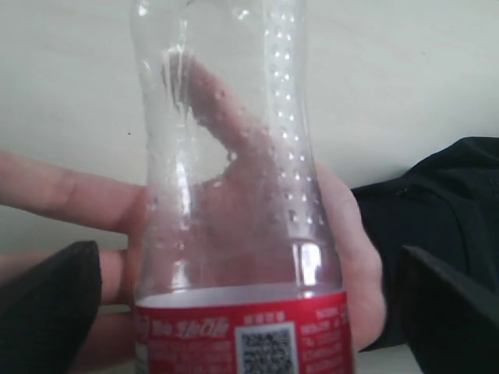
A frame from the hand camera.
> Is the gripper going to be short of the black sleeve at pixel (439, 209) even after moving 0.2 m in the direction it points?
No
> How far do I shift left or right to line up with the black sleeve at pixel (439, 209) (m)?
right 0.092
